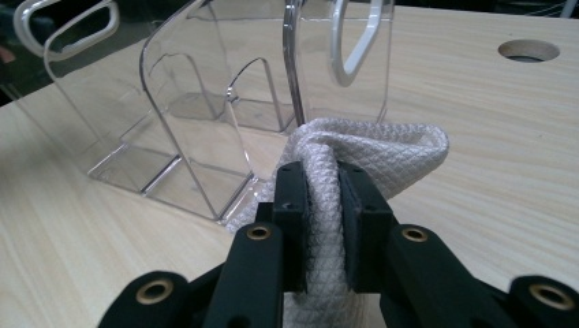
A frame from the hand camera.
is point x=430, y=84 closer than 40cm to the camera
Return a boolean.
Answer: True
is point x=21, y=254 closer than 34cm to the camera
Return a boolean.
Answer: True
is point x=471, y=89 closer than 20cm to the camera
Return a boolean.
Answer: False
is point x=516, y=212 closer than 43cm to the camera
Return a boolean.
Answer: True
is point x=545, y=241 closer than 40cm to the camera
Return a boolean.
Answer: True
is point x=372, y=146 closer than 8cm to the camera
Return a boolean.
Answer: False
